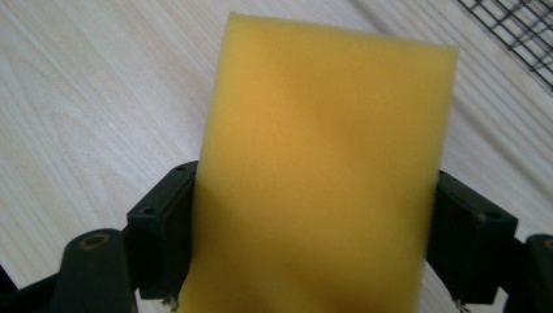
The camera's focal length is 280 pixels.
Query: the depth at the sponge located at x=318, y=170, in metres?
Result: 0.077
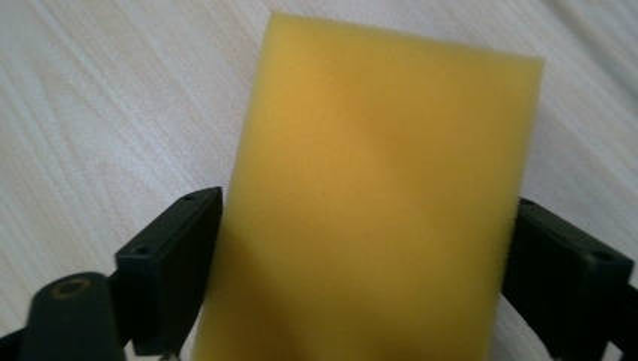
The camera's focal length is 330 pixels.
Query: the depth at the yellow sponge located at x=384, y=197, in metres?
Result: 0.086
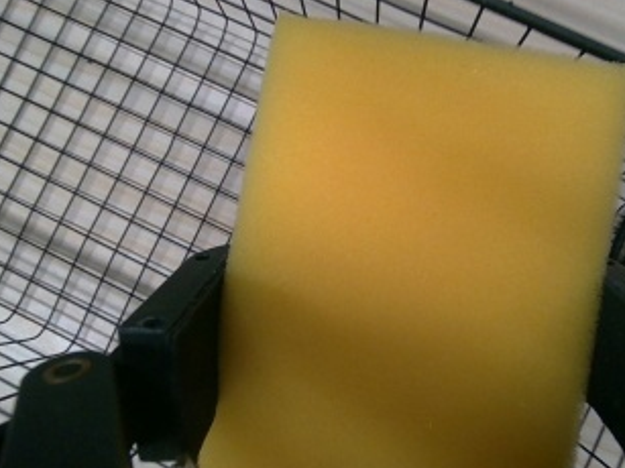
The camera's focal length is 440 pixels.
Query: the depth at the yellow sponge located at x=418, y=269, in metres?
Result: 0.076
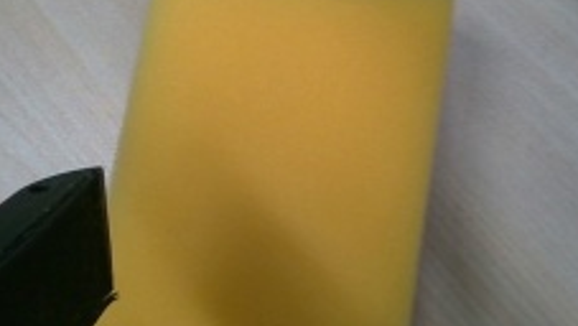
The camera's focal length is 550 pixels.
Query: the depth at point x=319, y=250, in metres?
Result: 0.118
